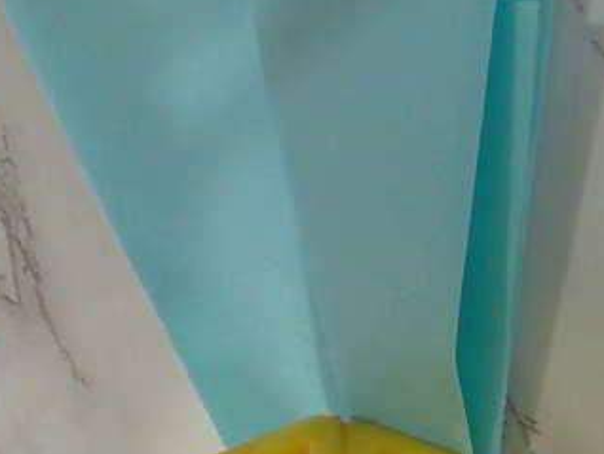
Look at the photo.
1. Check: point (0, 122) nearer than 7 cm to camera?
No
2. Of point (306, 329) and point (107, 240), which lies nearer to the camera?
point (306, 329)
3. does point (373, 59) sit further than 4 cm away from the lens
Yes
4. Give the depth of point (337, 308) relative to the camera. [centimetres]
9.5
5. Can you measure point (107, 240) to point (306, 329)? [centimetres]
4.1
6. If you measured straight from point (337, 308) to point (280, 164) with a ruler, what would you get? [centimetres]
2.0
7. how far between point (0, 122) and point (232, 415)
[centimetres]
7.0
